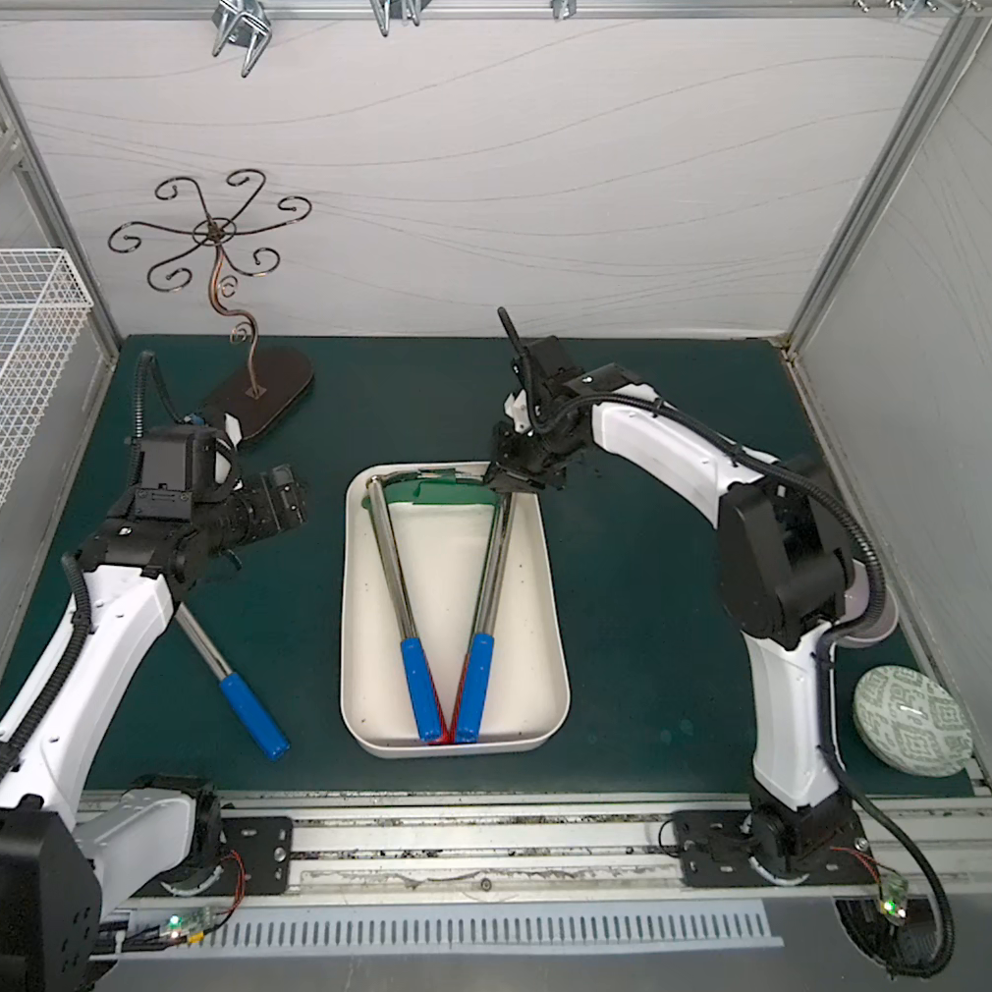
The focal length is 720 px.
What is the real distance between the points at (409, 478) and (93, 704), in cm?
56.7
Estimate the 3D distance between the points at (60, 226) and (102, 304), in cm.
16.2
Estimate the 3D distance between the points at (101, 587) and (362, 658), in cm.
42.9
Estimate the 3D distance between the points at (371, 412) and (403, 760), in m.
0.500
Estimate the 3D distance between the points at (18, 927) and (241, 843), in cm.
40.8
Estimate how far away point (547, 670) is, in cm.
87.7
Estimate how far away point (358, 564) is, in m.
0.965
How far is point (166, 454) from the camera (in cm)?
62.0
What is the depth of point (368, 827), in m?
0.781
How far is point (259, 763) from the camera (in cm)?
81.0
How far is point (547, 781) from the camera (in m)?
0.804
